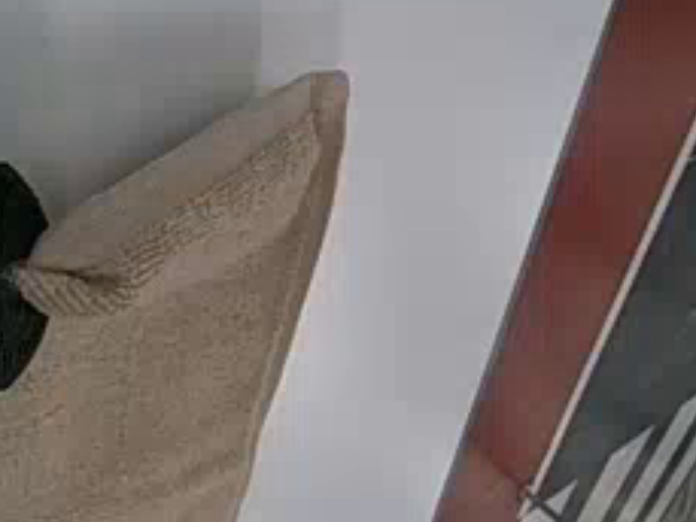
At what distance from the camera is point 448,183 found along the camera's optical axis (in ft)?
1.177

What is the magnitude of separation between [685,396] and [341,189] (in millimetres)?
4898

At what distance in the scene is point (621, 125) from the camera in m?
2.337

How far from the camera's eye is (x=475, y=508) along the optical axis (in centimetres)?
302.6

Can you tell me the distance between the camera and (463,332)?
0.451 metres

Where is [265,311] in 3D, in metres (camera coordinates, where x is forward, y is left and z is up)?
(0.280, 0.036, -0.022)

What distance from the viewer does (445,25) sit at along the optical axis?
30.1cm

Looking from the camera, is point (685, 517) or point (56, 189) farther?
point (685, 517)

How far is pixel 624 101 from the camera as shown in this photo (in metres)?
2.275

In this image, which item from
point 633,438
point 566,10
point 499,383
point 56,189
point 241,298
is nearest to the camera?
point 56,189

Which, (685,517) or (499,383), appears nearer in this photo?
(499,383)

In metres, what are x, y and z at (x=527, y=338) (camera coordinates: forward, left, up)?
(2.602, -0.676, -0.298)

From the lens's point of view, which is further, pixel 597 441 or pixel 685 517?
pixel 685 517

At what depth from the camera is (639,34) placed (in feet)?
7.015

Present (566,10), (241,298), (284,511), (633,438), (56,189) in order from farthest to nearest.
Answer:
(633,438), (284,511), (566,10), (241,298), (56,189)

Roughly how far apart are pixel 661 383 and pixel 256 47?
4347mm

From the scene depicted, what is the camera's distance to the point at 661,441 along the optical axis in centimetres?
468.3

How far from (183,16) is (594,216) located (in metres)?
2.496

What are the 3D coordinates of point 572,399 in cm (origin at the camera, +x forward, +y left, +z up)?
(323.8, -105.4, -65.9)

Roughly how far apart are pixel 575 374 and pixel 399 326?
2.933 meters

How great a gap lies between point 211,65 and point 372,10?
7.6 centimetres

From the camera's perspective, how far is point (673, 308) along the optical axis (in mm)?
3599

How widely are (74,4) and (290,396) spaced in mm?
229
